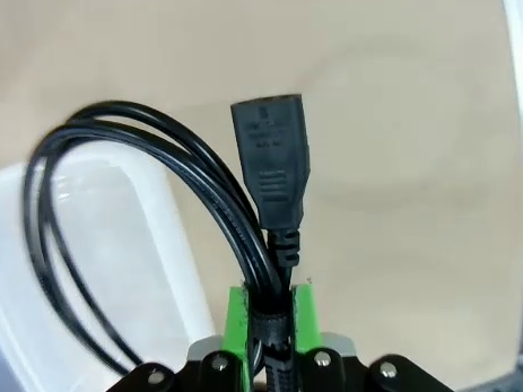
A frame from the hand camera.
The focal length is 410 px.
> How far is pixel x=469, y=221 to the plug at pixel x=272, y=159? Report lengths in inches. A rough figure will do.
Approx. 14 inches
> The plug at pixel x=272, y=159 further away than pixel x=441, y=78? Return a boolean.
False
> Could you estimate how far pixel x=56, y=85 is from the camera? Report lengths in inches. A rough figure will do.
Approx. 15 inches
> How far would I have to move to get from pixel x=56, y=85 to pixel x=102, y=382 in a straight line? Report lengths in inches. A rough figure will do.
Approx. 14 inches
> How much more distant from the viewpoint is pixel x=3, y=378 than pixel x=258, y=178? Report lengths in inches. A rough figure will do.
Approx. 61 inches
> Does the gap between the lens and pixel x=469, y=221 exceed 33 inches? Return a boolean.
False
